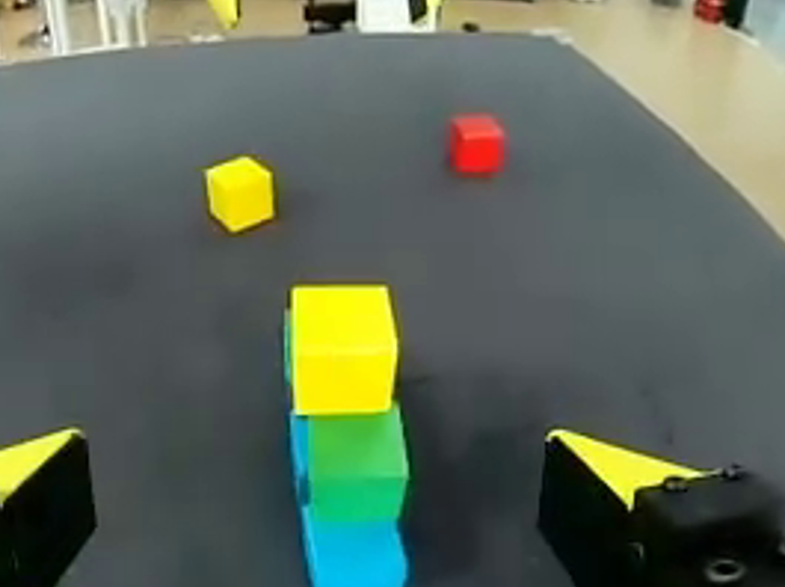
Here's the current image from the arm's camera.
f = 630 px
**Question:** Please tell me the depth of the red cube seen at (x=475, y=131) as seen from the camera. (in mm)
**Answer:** It's about 426 millimetres away.

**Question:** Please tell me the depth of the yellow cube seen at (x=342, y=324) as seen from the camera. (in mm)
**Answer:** It's about 184 millimetres away.

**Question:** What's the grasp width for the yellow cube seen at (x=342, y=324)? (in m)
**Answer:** Somewhere near 0.030 metres.

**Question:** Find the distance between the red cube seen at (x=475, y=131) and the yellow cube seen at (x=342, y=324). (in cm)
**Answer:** Just about 27.6 centimetres.

